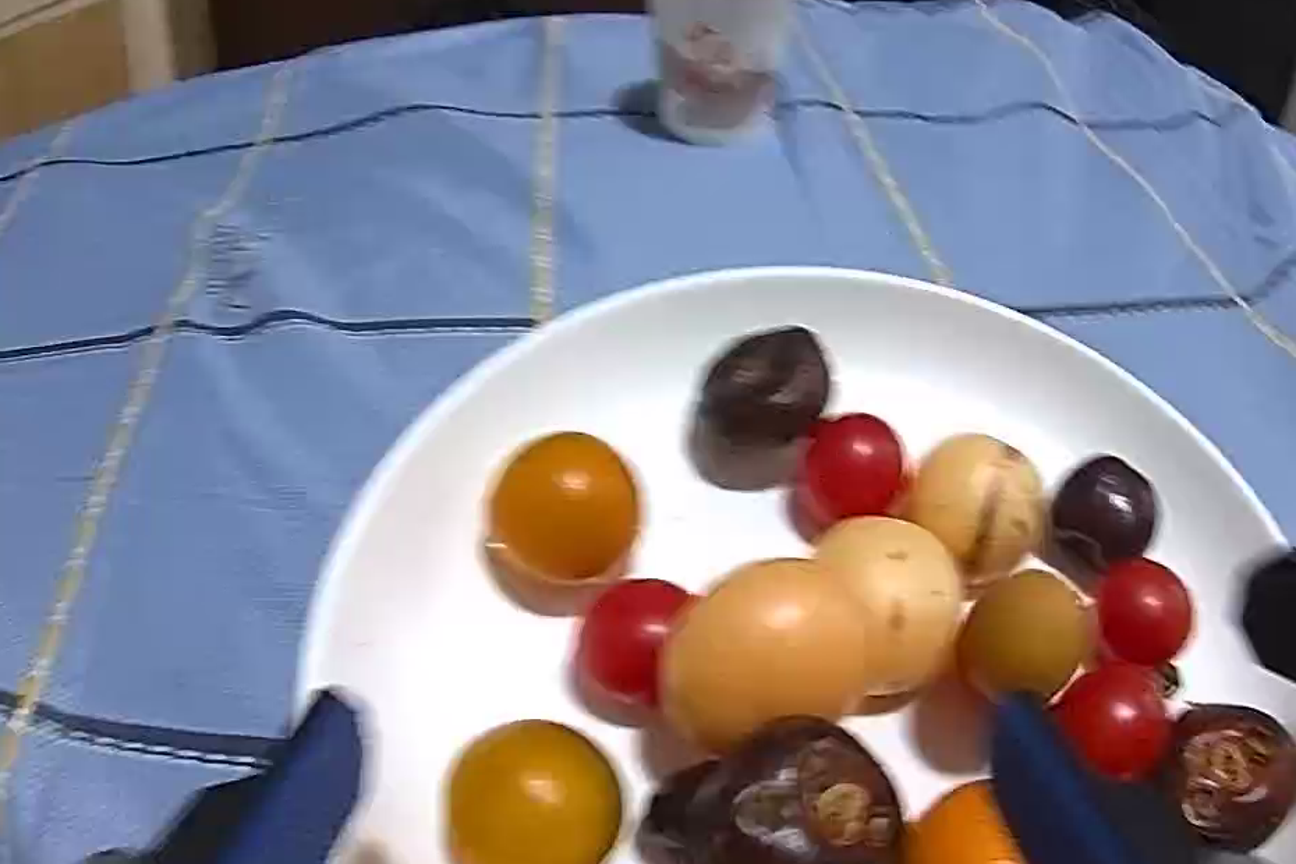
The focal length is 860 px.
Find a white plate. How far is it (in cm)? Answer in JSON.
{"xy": [442, 658], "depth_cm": 19.7}
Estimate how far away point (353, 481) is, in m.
0.25
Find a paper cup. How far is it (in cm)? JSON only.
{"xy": [721, 10], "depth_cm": 33.0}
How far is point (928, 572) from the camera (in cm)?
18.9
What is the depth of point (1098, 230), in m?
0.36
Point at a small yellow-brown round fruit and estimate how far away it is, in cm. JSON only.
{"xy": [774, 638], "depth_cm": 15.7}
